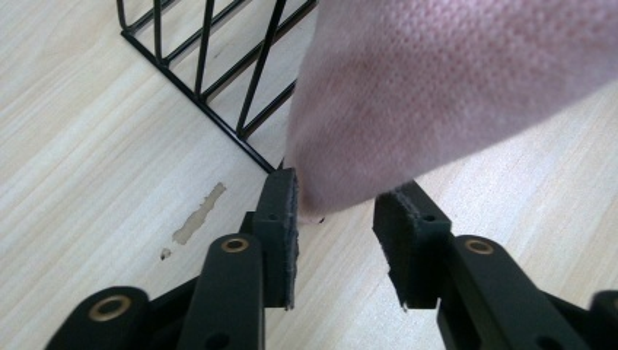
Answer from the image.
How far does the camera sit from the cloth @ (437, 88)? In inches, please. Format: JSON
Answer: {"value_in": 2.2}
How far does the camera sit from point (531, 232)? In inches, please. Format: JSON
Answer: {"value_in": 7.2}
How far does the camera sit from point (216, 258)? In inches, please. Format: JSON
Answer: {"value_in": 2.6}
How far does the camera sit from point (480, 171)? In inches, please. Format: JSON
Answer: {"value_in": 7.4}
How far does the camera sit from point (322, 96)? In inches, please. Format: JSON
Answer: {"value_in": 3.1}
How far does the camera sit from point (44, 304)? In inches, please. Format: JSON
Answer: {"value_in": 6.3}
